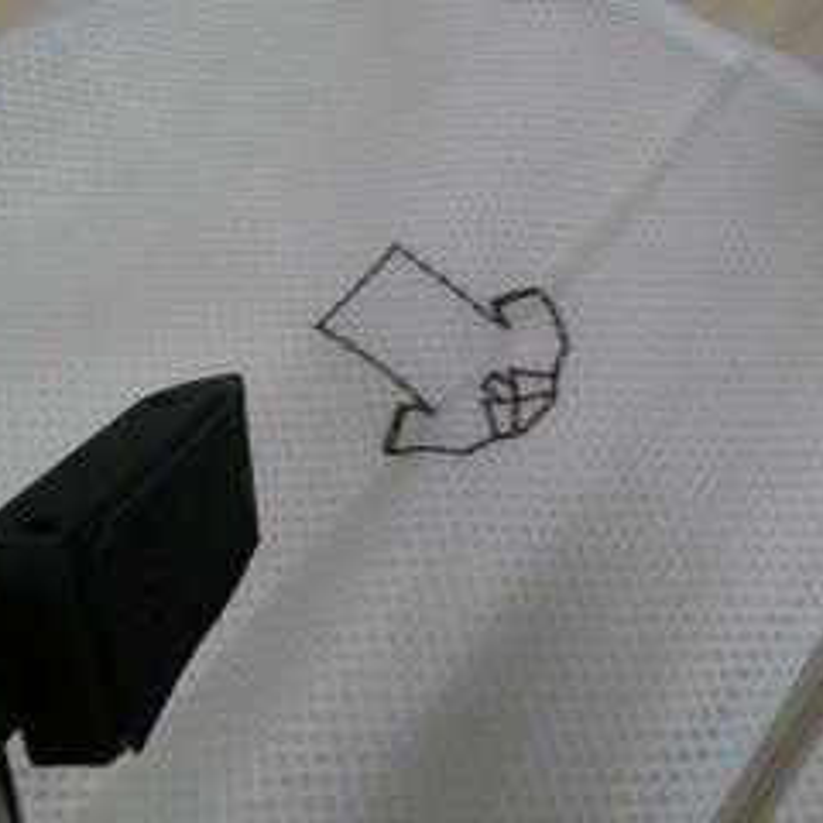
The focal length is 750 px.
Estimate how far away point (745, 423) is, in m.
0.20
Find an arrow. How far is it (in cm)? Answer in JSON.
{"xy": [471, 354], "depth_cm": 20.4}
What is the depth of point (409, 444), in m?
0.19
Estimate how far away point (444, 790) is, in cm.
16.6
